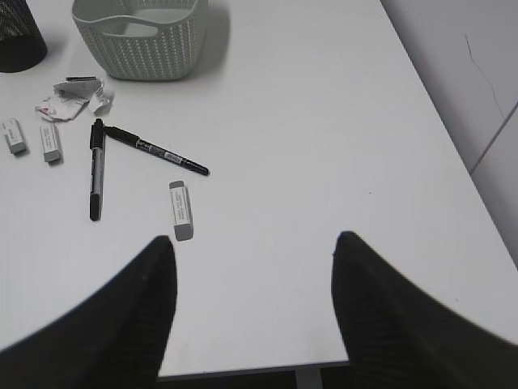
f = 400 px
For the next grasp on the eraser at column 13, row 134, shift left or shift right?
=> Left
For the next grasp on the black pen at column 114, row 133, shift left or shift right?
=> Left
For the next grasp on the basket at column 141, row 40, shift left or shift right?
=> Left
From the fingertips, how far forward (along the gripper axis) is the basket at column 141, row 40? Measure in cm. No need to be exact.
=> Approx. 39 cm
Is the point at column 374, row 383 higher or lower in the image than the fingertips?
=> Lower
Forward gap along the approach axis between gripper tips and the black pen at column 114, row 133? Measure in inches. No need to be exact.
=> Approx. 14 in
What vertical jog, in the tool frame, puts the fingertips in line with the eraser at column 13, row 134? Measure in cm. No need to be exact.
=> Down by 7 cm
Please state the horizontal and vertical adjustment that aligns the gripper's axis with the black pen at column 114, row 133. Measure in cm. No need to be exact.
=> Left by 16 cm, down by 7 cm
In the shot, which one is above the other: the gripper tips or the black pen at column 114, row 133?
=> The black pen at column 114, row 133
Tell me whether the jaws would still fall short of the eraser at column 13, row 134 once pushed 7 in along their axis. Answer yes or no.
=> Yes
